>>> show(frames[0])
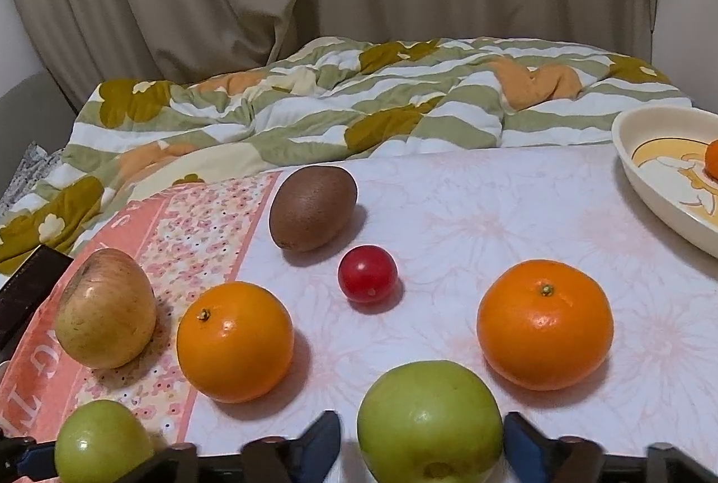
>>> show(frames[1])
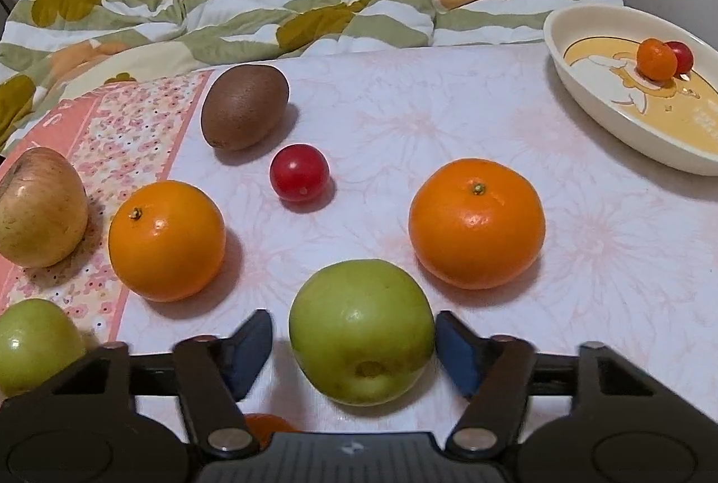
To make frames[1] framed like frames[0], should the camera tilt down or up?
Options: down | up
up
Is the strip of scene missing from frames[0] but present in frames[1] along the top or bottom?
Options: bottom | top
bottom
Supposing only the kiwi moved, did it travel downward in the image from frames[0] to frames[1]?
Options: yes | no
no
